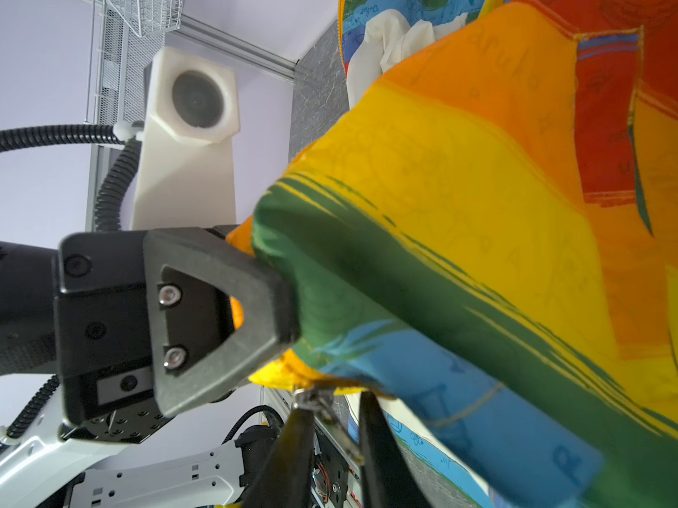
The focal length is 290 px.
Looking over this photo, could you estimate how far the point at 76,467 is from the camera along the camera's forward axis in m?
0.23

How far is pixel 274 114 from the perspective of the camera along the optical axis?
71.8 centimetres

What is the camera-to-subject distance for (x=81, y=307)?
0.10m

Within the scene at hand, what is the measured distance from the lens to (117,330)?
0.11m

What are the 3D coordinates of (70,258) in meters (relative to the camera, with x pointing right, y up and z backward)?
(-0.095, -0.001, -0.100)

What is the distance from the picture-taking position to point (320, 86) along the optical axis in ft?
1.91

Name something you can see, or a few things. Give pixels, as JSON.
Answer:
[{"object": "cloth", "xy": [496, 220]}]

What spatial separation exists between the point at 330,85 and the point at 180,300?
1.807ft

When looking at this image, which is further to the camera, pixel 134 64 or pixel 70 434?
pixel 134 64

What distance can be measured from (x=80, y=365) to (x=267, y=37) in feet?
2.48

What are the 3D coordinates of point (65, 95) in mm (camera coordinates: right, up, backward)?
(-525, 284, -529)

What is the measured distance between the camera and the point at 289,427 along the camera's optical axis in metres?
0.08

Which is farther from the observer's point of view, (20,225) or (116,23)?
(20,225)

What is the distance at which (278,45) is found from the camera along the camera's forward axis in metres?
0.67

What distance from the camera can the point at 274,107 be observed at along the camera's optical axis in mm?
717

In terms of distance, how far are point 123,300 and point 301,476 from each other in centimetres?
9.0

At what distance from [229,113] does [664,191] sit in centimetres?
22.8

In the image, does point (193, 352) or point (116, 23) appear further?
point (116, 23)
